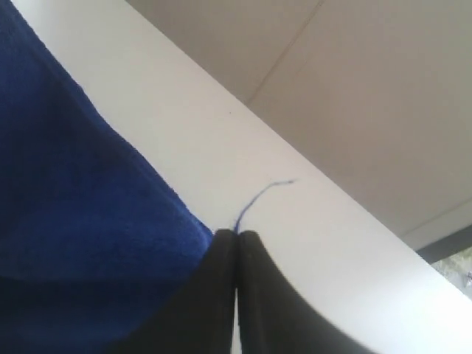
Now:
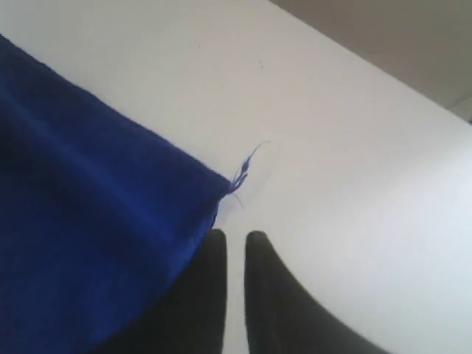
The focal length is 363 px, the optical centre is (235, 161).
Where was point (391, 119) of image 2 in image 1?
[353, 236]
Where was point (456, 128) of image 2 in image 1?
[399, 253]
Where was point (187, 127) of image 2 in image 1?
[216, 215]
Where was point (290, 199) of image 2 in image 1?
hidden
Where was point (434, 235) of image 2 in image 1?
[375, 328]
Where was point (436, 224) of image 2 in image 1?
[378, 320]
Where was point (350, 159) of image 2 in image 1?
[322, 260]
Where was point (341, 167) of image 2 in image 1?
[315, 264]
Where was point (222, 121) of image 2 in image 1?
[239, 216]
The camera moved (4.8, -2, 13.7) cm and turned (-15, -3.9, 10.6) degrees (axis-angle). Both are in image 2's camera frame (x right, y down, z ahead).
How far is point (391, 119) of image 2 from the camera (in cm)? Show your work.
Match in image 1: (353, 236)
Lens distortion: small
Without the rotation = (353, 236) rotated by (15, 3.9, -10.6) degrees = (383, 116)
Disparity in x = 383 - 391 = -8 px, too small to triangulate
Estimated depth ~ 37.1 cm
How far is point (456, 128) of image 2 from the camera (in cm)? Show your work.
Match in image 1: (399, 253)
Lens distortion: small
Without the rotation = (399, 253) rotated by (15, 3.9, -10.6) degrees = (432, 124)
Disparity in x = 432 - 456 = -24 px
Pixels from centre = 432 - 235 = 197 px
Depth = (focal length * move right - pixels from centre * move ahead) / disparity = (363 * 4.8 - 197 * 13.7) / (-24) = (1742.4 - 2698.9) / (-24) = -956.5 / (-24) = 39.9 cm
